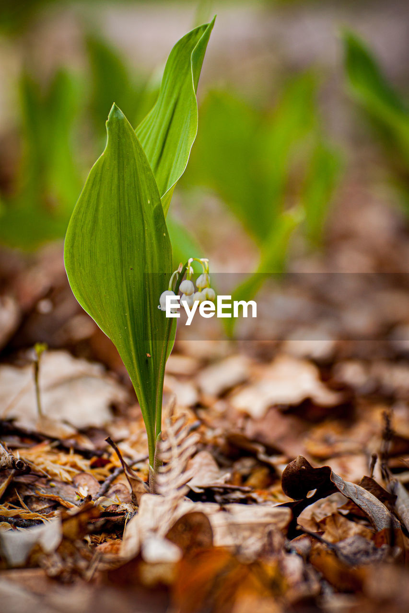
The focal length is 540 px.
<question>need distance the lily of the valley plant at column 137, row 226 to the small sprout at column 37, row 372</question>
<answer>About 104 millimetres.</answer>
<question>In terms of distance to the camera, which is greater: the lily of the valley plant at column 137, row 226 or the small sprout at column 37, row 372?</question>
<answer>The small sprout.</answer>
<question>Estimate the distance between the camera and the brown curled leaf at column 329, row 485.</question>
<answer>About 202 millimetres.</answer>
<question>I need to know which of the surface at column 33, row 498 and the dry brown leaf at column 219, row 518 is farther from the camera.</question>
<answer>The surface at column 33, row 498.</answer>
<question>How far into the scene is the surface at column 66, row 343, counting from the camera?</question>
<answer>About 374 millimetres.</answer>
